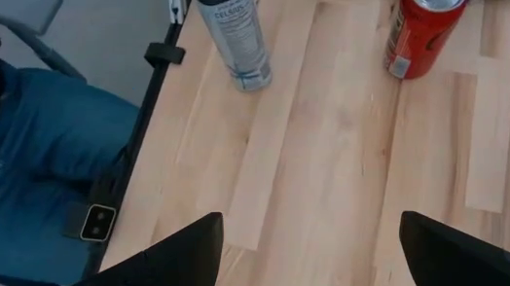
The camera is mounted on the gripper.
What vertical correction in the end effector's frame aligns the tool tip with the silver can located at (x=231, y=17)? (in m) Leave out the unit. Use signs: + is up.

0.087

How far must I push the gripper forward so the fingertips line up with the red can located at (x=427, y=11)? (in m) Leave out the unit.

0.246

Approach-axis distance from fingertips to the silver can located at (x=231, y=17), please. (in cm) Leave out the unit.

24.9

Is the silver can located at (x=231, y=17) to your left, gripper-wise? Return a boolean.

True

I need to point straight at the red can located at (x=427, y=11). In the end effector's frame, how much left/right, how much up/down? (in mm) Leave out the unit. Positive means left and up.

(-128, 93)

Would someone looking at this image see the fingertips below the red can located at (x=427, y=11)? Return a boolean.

True

